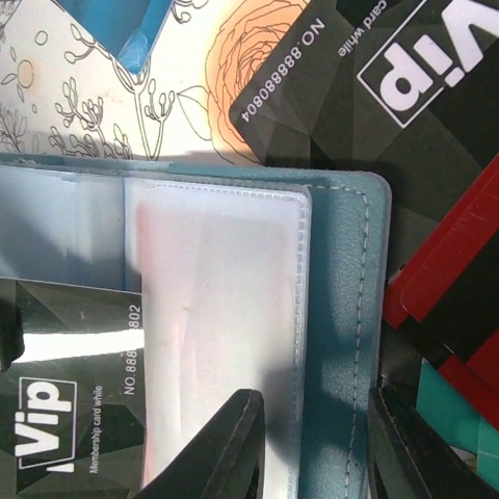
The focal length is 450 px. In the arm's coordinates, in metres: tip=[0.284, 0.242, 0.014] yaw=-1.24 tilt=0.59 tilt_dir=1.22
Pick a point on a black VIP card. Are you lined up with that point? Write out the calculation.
Black VIP card: pixel (46, 426)
Where the gripper would land: (321, 412)
Error right in the picture ≈ -0.077 m
Error up in the picture ≈ -0.015 m
Picture right, in the arm's axes = (cos(yaw), sin(yaw)) = (cos(-1.24), sin(-1.24)) = (0.325, -0.946)
Picture up, in the arm's axes = (-sin(yaw), cos(yaw)) = (0.946, 0.325)
Move = error right * picture right + error up * picture up = -0.077 * (0.325, -0.946) + (-0.015) * (0.946, 0.325) = (-0.039, 0.068) m
Goal = tip + move = (0.284, 0.242) + (-0.039, 0.068) = (0.245, 0.310) m
Distance to move = sqrt((-0.039)^2 + 0.068^2) = 0.078 m
Lined up (within 0.02 m)? 0.078 >= 0.02, so no
